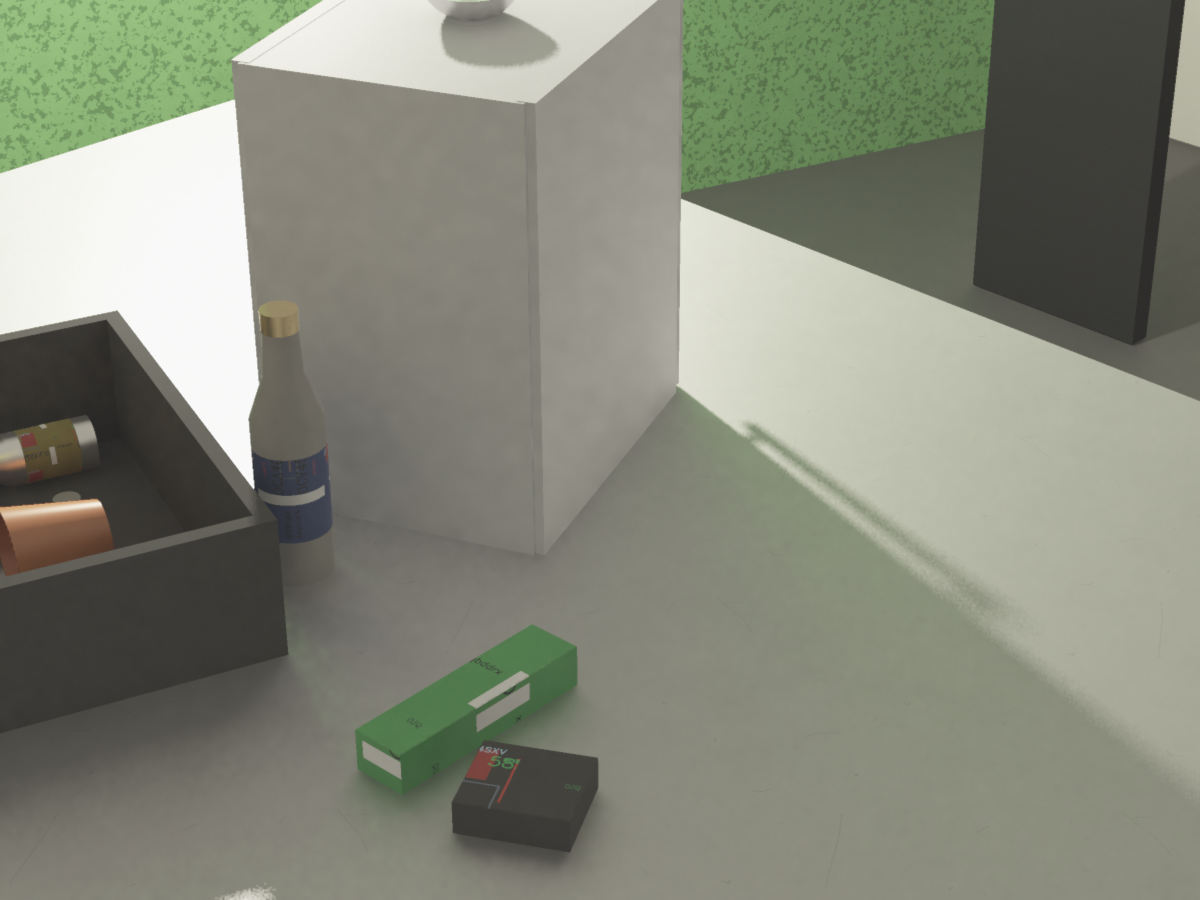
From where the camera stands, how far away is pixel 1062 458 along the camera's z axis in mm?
2099

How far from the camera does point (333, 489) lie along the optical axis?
2.013m

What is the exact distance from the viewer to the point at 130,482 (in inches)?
81.32

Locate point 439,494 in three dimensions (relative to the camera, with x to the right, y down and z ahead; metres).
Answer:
(-0.131, 0.036, 1.972)

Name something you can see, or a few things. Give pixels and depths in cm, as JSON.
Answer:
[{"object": "box", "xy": [465, 708], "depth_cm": 171.5}, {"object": "cup", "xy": [52, 534], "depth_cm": 187.3}]

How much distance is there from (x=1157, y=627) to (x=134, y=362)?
86.1 cm

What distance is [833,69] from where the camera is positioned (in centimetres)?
476.6

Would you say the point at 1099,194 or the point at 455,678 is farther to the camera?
the point at 1099,194

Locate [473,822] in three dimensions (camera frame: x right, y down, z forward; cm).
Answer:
(-8.6, 25.3, 163.8)

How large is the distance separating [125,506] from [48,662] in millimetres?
304

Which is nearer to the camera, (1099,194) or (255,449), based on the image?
(255,449)

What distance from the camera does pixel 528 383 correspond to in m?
1.887

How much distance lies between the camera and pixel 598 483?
6.745 ft

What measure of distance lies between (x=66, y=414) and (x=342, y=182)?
0.394 m

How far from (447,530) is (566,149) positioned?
1.122 feet

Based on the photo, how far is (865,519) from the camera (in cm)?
201.0

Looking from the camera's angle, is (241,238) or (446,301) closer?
(446,301)

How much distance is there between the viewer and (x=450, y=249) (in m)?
1.857
